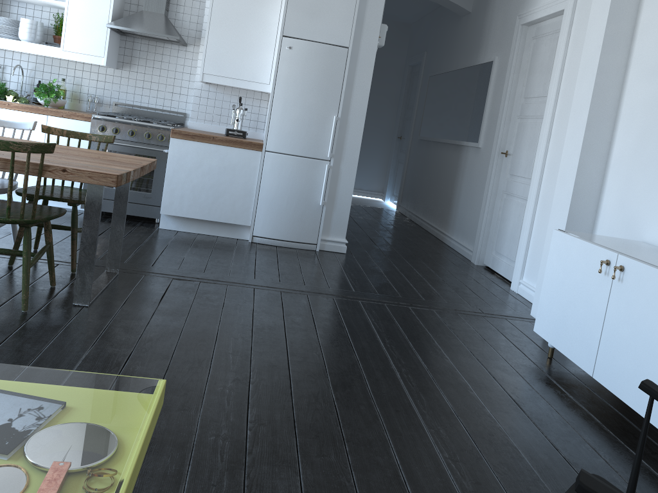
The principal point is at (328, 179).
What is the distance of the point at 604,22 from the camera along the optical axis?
369cm

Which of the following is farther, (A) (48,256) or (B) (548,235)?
(B) (548,235)

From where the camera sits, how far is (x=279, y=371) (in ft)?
8.23

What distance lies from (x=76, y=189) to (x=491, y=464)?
2.95 m

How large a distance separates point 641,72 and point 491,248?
2.36 metres

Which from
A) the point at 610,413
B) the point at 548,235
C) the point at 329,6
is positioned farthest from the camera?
the point at 329,6

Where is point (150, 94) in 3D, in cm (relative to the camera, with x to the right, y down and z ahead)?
(-175, -84, 555)

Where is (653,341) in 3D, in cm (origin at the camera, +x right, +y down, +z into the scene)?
(135, 68, 236)

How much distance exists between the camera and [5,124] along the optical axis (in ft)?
12.1

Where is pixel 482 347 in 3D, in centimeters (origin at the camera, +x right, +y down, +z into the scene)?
(88, 97, 324)

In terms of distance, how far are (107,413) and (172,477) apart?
704 centimetres

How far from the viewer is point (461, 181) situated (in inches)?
251

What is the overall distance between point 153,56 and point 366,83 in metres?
2.13

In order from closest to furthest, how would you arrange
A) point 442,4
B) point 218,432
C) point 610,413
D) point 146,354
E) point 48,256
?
point 218,432 < point 146,354 < point 610,413 < point 48,256 < point 442,4

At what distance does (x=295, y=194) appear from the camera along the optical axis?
16.2 feet

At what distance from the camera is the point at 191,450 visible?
6.00ft

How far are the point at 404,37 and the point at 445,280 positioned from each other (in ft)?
20.0

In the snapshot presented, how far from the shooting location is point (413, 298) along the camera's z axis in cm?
401

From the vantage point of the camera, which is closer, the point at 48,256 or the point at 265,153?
the point at 48,256

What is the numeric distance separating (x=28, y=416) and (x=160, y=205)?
4.64 metres

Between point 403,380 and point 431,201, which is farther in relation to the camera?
point 431,201

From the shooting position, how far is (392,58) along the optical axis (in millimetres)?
9842

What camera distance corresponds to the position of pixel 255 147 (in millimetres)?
4889
